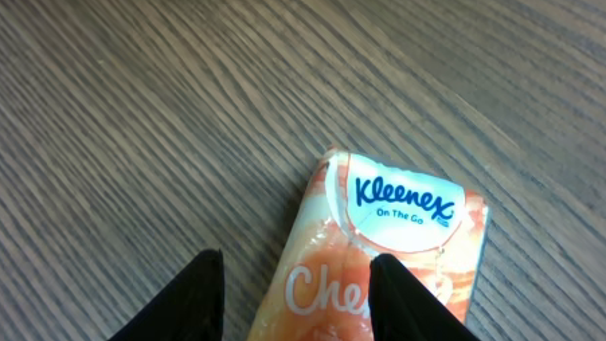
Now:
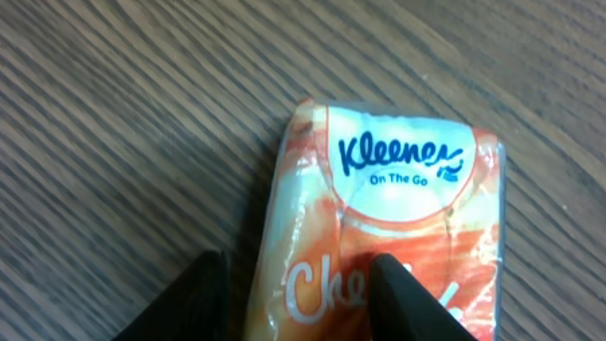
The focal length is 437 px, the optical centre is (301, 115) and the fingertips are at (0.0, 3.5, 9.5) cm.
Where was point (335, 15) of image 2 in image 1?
[413, 109]
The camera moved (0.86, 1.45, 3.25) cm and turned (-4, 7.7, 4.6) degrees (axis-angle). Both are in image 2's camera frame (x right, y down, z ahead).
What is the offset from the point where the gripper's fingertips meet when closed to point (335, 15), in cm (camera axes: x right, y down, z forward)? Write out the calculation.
Match in image 1: (413, 109)
Lens distortion: small
Without the rotation = (413, 109) rotated by (4, -7.7, -4.6) degrees = (350, 72)
Parallax in y = 72 − 15 = 57 px
Pixels from centre = 72 − 115 = -43 px
Depth = (focal length × move down − pixels from centre × move ahead) ÷ parallax = (437 × 1.45 − (-43) × 3.25) ÷ 57 = (633.65 − (-139.75)) ÷ 57 = 773.4 ÷ 57 = 13.6 cm
Right of the camera = (x − centre x) × depth ÷ focal length = (335 − 301) × 13.6 ÷ 437 = 1.1 cm
Down from the camera = (y − centre y) × depth ÷ focal length = (15 − 115) × 13.6 ÷ 437 = -3.1 cm
From the fingertips = (right, down, depth) − fingertips = (1.1, -3.1, 13.6) − (0.0, 3.5, 9.5) = (1.1, -6.6, 4.1) cm
Between the fingers? no
